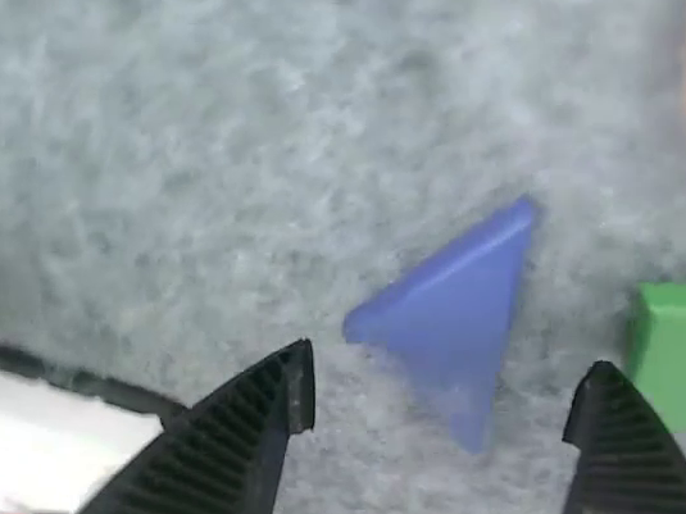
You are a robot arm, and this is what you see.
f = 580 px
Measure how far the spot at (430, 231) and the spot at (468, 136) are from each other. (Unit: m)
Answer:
Roughly 0.021 metres.
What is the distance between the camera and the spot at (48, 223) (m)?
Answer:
Roughly 0.132 metres.
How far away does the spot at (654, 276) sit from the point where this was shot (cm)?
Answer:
Roughly 11.5 centimetres.
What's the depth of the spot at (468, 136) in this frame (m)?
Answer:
Roughly 0.106 metres.
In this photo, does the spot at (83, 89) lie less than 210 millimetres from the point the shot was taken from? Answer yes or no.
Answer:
Yes.
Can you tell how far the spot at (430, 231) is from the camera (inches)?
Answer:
Roughly 4.6 inches.
